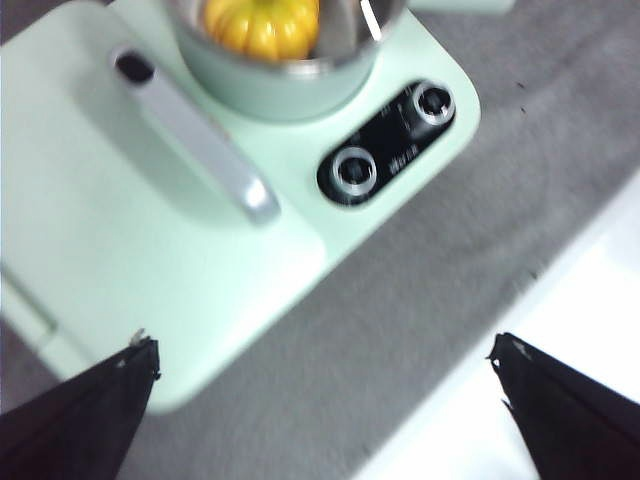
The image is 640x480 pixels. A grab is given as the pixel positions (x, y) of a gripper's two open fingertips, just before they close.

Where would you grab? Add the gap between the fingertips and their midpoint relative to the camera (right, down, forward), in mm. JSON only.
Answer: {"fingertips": [[174, 167], [228, 121]], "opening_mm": 46, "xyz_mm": [-82, -63, 297]}

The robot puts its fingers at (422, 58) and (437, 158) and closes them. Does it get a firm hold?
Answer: Yes

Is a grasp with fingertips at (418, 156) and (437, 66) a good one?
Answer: Yes

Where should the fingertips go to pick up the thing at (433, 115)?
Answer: [[416, 153], [438, 69]]

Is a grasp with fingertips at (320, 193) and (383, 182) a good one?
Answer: Yes

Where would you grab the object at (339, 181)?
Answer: [[316, 176], [381, 186]]

